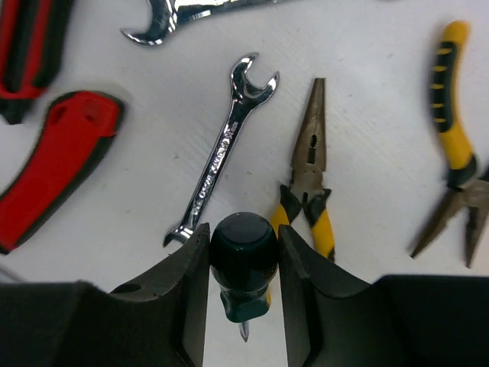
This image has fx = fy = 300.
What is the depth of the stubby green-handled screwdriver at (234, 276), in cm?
14.2
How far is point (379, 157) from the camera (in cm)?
19.6
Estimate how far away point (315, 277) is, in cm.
8.1
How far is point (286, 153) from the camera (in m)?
0.20
